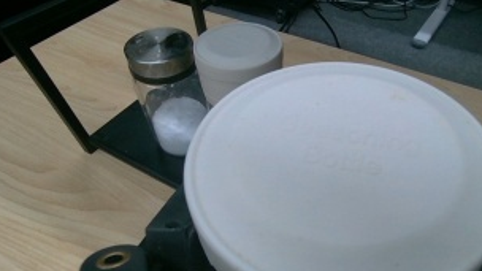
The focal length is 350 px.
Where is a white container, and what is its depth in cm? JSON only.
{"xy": [238, 48], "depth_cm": 20.6}
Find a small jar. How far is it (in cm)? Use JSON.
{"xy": [159, 48], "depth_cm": 25.5}
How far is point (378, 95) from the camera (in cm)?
7.6
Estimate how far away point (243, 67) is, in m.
0.198
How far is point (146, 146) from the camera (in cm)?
32.9
